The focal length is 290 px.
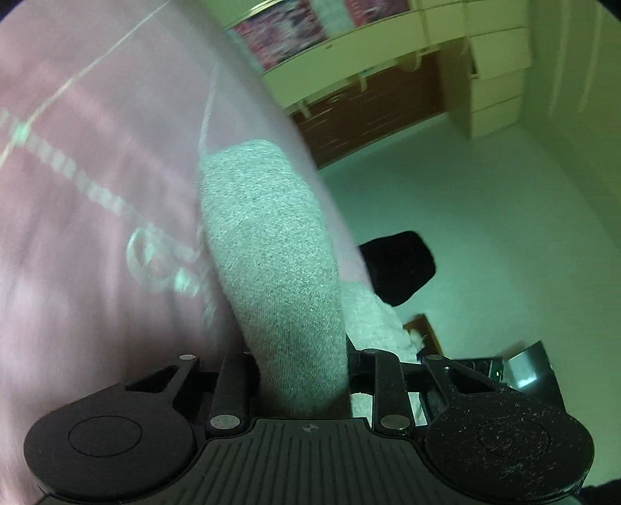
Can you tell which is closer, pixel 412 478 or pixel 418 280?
pixel 412 478

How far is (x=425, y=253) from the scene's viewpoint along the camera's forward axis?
2325mm

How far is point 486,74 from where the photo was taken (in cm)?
177.6

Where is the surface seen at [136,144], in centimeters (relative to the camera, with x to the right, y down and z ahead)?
(-12.6, -8.9, 16.7)

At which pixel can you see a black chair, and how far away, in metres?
(399,267), 2.374 metres

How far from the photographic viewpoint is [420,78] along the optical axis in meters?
2.529

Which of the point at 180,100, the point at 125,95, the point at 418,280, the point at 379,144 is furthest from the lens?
the point at 379,144

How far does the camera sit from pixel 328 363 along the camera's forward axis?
9.7 cm

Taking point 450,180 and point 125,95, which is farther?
point 450,180

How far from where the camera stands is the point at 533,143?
2266 mm

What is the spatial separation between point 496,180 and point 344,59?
189.2 centimetres

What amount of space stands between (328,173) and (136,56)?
3.346 metres

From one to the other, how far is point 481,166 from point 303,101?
195.0 cm

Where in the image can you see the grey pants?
(271, 253)

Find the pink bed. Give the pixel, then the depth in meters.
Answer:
(78, 232), 0.101 meters

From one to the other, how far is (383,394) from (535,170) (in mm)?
3309

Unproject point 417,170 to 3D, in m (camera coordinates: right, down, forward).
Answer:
(1.150, -1.044, 2.865)

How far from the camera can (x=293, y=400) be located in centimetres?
9.4

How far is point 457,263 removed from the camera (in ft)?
7.706

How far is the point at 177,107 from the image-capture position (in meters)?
0.252
